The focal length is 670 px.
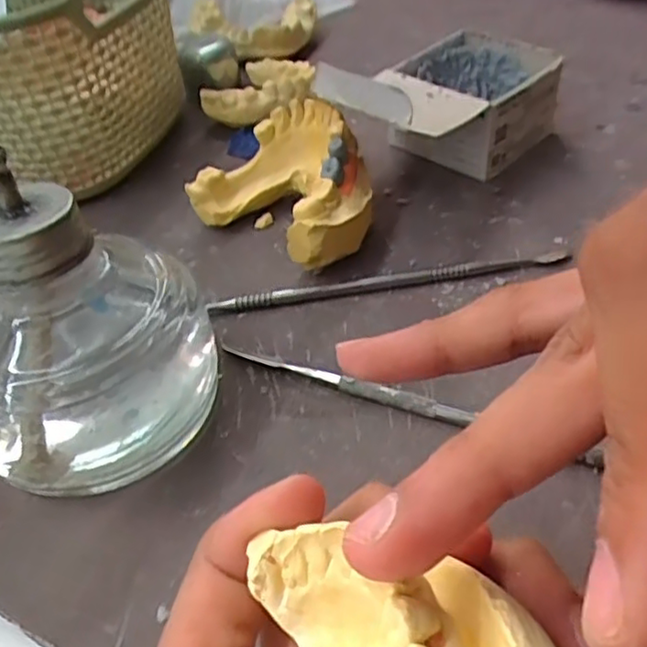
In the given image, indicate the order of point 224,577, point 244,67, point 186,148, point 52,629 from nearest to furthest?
1. point 224,577
2. point 52,629
3. point 186,148
4. point 244,67

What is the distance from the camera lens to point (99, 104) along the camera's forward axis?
273mm

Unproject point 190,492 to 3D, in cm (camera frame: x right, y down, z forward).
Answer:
(-3.8, 4.8, 19.0)

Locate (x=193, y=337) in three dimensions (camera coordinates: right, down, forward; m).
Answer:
(-0.038, 0.004, 0.198)

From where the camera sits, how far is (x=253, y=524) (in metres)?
0.117

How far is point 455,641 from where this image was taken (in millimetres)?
96

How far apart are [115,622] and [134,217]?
0.177 m

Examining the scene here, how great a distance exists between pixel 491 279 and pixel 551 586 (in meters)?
0.144

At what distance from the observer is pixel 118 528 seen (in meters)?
0.183

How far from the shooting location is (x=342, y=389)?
0.209 m

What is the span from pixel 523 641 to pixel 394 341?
6.1cm

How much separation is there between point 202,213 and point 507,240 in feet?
0.396

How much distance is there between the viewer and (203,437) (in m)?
0.202

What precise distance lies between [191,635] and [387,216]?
19.5 cm

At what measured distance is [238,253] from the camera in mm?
267

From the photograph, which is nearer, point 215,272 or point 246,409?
point 246,409

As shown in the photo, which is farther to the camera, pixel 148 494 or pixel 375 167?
pixel 375 167

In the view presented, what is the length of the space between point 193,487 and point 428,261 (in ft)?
0.392

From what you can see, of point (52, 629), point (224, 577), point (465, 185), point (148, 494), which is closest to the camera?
point (224, 577)

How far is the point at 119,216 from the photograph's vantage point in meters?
0.291

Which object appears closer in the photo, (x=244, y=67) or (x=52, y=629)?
(x=52, y=629)

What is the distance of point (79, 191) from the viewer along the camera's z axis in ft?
0.956

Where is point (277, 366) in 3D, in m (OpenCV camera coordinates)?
(-0.015, 0.014, 0.216)
